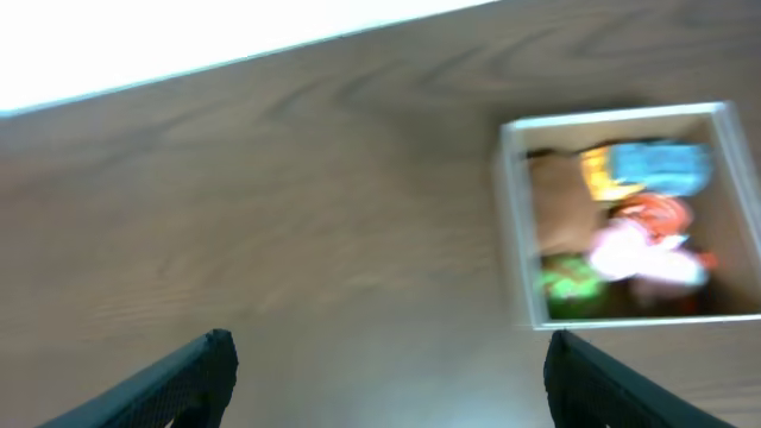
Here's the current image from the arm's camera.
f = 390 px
the container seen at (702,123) camera distance (cm): 36.3
the container sideways correction (cm; use signs: + is left): -30.2
